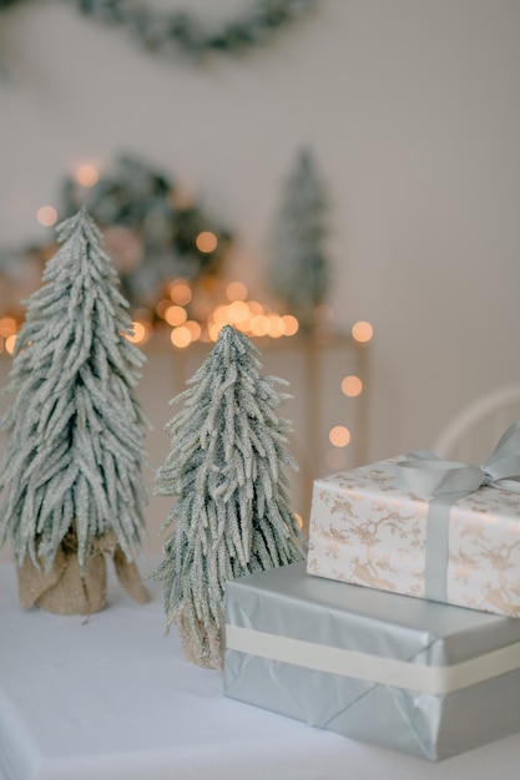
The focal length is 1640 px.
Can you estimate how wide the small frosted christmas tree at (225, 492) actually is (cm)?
approx. 11 centimetres

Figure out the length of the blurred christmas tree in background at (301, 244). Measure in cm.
approx. 34 centimetres

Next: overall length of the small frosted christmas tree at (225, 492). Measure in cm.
approx. 29 centimetres

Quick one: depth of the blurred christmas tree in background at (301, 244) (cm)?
approx. 317 centimetres

